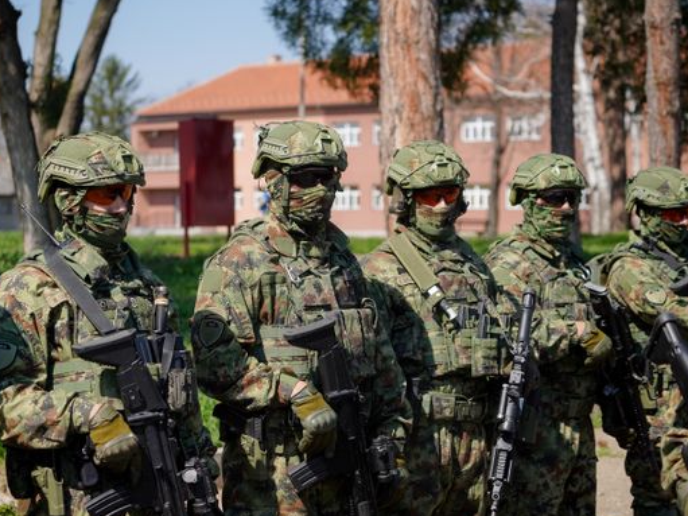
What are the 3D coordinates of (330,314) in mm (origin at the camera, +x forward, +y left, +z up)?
(4971, 57, -241)

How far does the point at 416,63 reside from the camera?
9590mm

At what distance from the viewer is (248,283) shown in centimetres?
498

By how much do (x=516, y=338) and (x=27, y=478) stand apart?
2.65 metres

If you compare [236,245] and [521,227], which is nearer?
[236,245]

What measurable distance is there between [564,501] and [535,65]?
44.0m

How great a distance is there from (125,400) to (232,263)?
0.97 meters

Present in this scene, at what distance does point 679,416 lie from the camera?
455 centimetres

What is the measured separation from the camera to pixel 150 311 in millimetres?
4621

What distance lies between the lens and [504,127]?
55842 millimetres

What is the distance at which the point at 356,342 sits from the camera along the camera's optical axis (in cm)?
509

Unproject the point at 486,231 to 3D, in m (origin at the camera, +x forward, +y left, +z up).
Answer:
(42.95, -5.22, 0.98)

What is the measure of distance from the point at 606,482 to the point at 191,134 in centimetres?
902

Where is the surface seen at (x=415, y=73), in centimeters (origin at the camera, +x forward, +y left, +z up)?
(958, -58, 151)

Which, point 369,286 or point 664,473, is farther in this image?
point 369,286

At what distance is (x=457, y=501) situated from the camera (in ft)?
19.3

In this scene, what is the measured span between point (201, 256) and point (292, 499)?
13233mm

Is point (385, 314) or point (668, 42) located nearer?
point (385, 314)

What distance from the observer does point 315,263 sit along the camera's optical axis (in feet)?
17.0

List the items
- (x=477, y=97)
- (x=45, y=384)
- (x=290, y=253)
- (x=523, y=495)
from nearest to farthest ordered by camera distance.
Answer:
(x=45, y=384)
(x=290, y=253)
(x=523, y=495)
(x=477, y=97)

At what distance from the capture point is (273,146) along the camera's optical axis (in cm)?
521

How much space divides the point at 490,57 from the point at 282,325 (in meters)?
47.9

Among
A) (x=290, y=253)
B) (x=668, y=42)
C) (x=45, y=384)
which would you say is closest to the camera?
(x=45, y=384)
